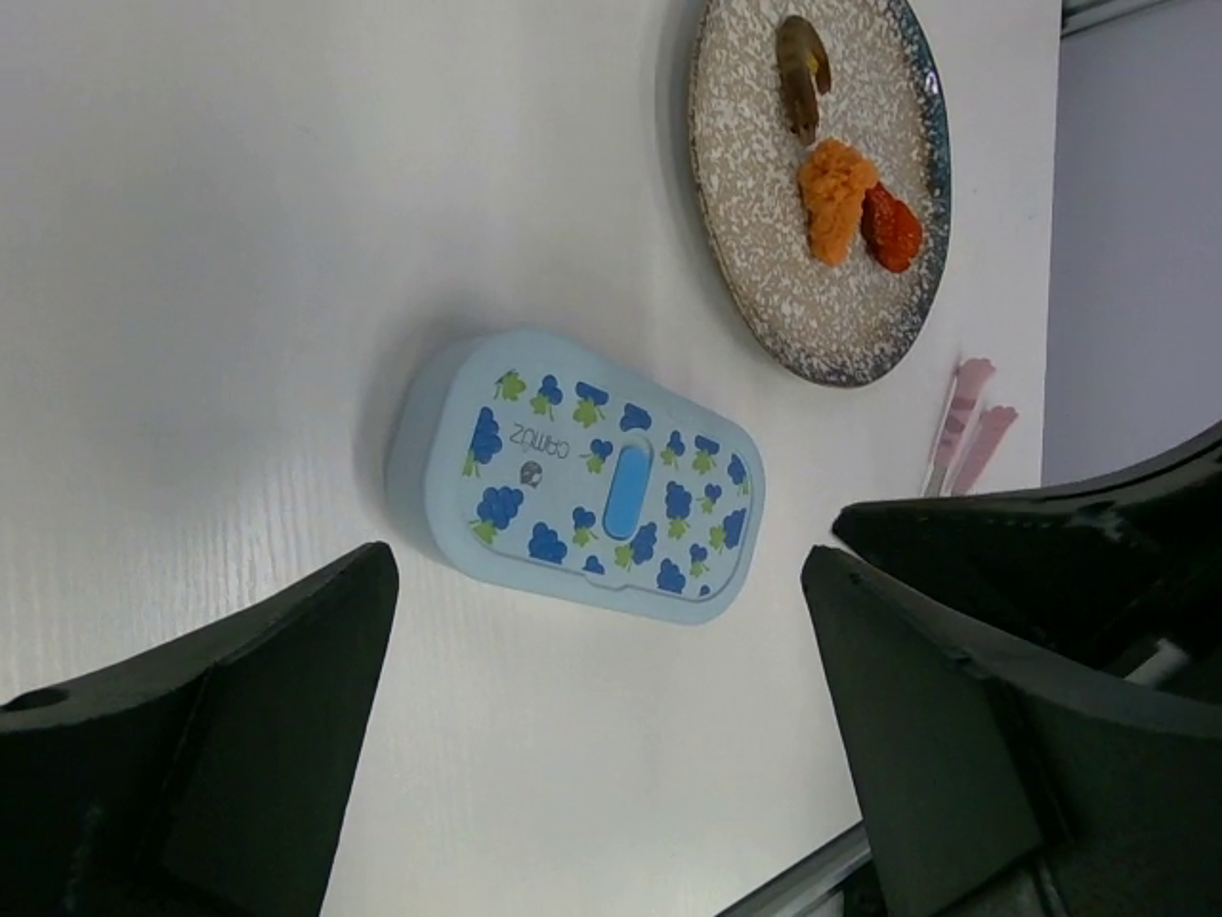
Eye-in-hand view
What gripper opening do I need for the food near (837, 176) in millimetres? A rough figure will do.

40 mm

How far does the food near (837, 176) lie from the point of view of this shot in millimetres? A rough figure will do.

425 mm

Can you estimate how far the food near (837, 176) is from the plate near (837, 325) in millimetres? A rough figure will do.

96 mm

